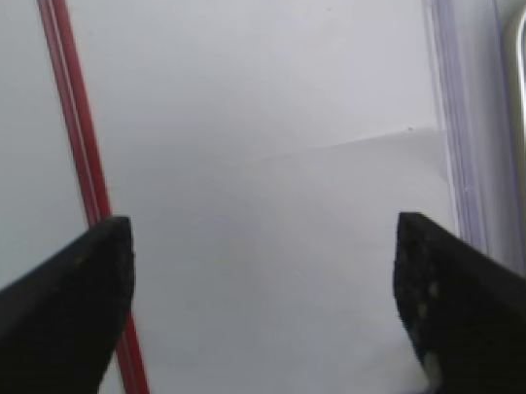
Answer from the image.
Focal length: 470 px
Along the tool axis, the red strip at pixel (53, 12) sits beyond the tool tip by 0.10 m.
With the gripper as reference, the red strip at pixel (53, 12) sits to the left.
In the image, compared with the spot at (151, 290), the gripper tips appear higher.
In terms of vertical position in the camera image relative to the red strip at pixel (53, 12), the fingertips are further down.
